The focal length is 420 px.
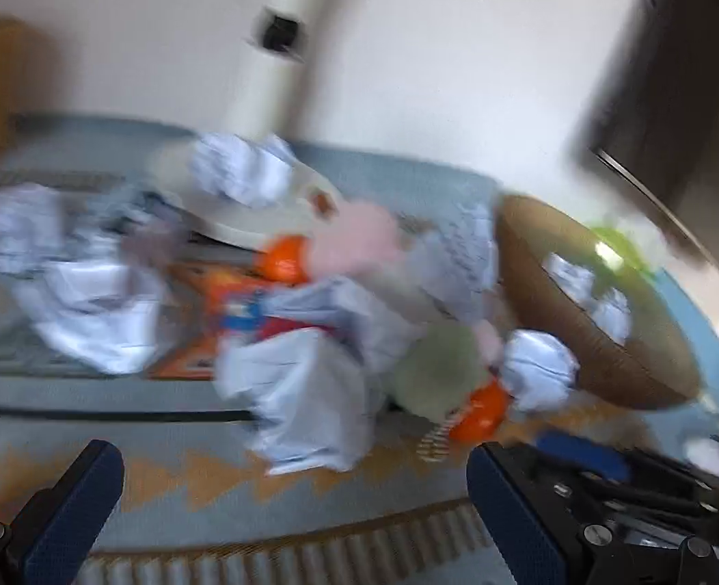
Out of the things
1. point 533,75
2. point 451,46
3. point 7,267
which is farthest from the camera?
point 533,75

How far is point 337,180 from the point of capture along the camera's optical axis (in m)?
0.416

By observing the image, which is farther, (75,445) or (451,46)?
(451,46)

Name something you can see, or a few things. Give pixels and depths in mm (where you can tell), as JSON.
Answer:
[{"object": "basket", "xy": [638, 370], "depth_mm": 233}, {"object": "large crumpled paper", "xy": [307, 408], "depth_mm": 136}, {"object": "dark TV", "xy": [707, 93]}]

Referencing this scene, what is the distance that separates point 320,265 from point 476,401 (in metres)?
0.104

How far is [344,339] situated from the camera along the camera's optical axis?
0.162 meters

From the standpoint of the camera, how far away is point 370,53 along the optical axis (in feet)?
1.196

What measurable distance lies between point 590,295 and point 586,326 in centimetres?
17.5

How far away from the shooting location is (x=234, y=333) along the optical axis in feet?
0.625

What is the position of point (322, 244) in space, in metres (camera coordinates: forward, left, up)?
(0.209, 0.018, 0.024)

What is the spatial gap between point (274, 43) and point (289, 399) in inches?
10.24

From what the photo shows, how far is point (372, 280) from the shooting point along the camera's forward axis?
0.194 metres

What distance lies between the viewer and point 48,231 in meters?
0.163

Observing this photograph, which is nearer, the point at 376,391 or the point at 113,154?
the point at 376,391

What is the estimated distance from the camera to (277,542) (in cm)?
13.9

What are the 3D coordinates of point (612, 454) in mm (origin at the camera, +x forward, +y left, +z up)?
(188, -143, -83)

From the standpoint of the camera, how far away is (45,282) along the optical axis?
0.451 feet

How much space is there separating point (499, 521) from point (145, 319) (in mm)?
139
